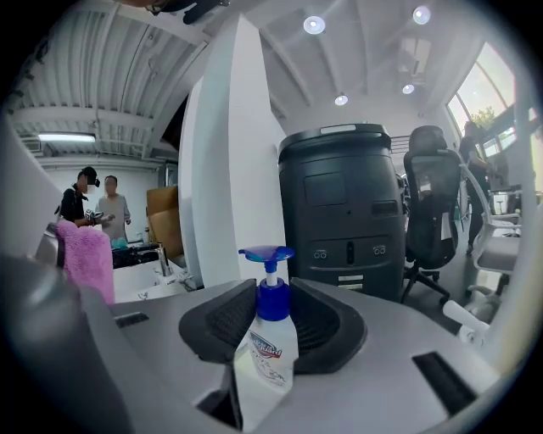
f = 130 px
Prompt: Tell me how far into the scene the surface at <316, 124> sits, measured from the camera. Tell me briefly.
Response: Around 4.265 meters.

Prompt: Looking from the camera, how much further away is the surface at <326, 118> than the surface at <327, 147>? Tell me briefly.
Response: Roughly 3.727 meters farther from the camera.

Prompt: Depth reading at the surface at <214, 220>? Answer in a sentence.
Response: It's 0.317 meters away.

Prompt: What is the depth value of the surface at <386, 195>? Answer in a sentence.
Response: It's 0.388 meters away.

Prompt: Please tell me the depth of the surface at <265, 162> as seen from the camera. Answer in a sentence.
Response: Its depth is about 0.404 meters.

